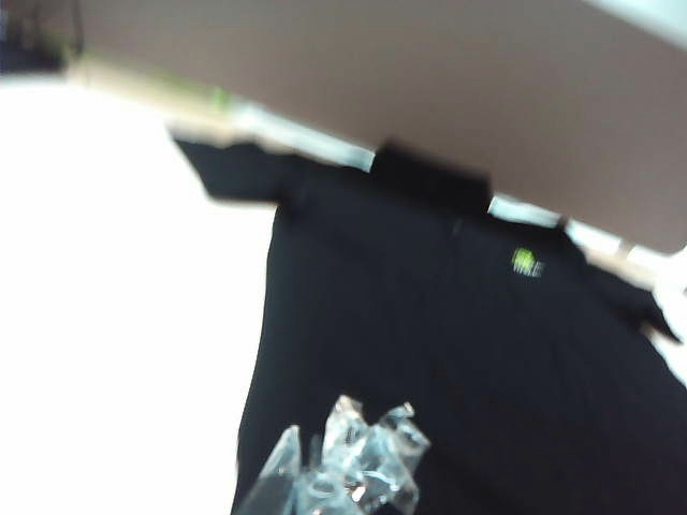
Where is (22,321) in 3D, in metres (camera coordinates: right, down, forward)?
(-0.186, 0.035, 0.276)

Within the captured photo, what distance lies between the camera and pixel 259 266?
41.1 centimetres

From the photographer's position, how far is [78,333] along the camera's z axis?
0.931ft

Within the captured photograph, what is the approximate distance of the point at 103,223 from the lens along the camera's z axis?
378 millimetres

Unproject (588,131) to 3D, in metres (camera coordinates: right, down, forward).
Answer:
(0.363, -0.196, 0.754)

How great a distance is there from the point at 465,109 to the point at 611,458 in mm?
512

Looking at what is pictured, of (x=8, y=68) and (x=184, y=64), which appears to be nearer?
(x=8, y=68)

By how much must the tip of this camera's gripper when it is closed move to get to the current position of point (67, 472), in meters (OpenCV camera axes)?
(-0.119, 0.058, 0.124)

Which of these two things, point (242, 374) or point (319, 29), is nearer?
point (242, 374)

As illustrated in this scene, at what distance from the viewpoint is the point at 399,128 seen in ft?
2.425

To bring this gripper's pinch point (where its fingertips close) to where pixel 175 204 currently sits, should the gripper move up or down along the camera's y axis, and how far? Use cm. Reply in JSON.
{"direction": "up", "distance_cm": 8.7}

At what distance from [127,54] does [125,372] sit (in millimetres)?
547

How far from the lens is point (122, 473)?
229 mm

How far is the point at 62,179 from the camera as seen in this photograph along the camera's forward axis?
1.330 feet

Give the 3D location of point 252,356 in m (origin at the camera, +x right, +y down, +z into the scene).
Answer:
(-0.066, 0.065, 0.322)

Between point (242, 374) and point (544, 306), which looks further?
point (544, 306)

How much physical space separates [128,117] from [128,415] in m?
0.412

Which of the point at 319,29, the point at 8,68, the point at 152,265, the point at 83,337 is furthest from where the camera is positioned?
the point at 319,29

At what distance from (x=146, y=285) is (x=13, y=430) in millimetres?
130

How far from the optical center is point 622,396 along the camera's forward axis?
45.5cm

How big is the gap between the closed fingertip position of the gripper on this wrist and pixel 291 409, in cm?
21.1

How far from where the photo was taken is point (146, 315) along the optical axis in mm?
316

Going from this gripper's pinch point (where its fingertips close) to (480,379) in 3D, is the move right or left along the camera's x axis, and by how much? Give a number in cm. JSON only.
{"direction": "right", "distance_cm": 11.3}

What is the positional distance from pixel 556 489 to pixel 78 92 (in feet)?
2.001

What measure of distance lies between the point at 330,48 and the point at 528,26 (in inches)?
10.65

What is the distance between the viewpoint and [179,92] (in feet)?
2.254

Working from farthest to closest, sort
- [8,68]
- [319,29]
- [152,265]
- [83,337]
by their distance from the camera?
[319,29] → [8,68] → [152,265] → [83,337]
